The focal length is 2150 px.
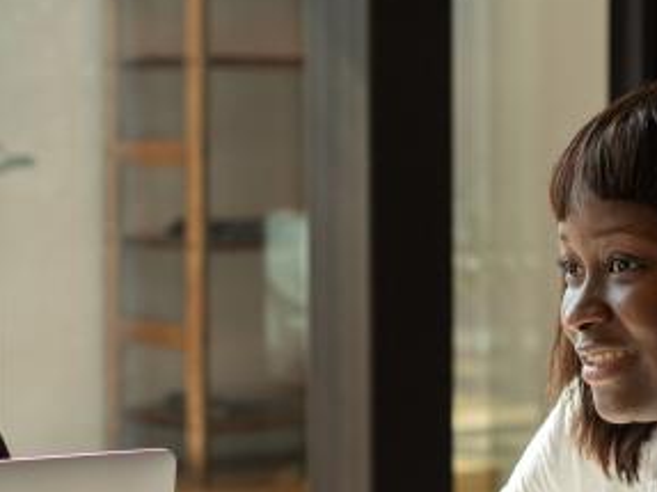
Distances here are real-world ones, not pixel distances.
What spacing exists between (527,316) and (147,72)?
0.75 meters

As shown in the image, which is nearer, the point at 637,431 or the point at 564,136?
the point at 637,431

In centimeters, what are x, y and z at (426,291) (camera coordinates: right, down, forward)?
(14, 7, 307)

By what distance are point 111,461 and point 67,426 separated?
1487 millimetres

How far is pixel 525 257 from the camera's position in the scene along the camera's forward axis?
11.1ft

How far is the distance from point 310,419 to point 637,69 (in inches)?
31.8

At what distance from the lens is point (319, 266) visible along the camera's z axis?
10.2 ft

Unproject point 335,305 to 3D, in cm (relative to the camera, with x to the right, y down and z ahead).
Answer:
(1, 9, 309)

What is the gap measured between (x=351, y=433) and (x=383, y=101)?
1.56 ft

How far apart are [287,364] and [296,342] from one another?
0.12 ft

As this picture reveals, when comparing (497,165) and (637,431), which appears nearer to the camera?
(637,431)

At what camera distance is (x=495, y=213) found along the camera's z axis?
336cm

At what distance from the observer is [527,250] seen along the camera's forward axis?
11.1 feet

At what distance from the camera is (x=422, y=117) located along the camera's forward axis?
10.0 ft

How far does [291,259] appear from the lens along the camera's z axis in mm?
3184

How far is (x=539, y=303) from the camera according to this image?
341 centimetres

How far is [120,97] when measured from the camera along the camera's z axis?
10.0 ft

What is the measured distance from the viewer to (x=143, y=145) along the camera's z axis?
307 centimetres

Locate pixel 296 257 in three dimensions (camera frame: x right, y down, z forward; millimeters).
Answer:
(-47, 17, 3183)

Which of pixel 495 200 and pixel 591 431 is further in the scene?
pixel 495 200

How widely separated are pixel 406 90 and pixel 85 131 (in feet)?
1.49
